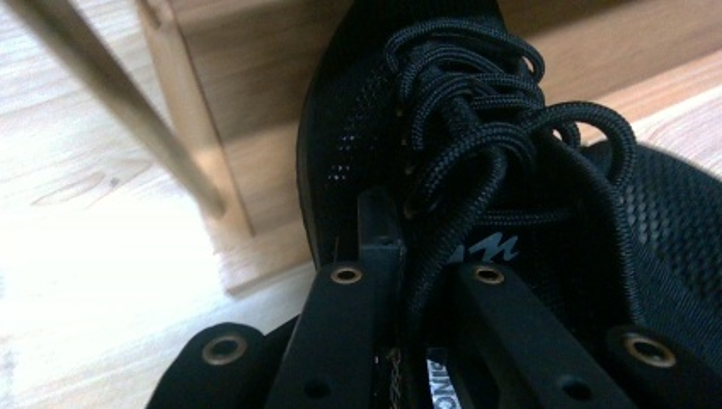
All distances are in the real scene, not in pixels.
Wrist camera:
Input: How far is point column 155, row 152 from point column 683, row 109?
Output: Estimated: 12 in.
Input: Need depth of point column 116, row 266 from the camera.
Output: Maybe 7 in.
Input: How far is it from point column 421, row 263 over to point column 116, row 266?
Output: Close to 7 in.
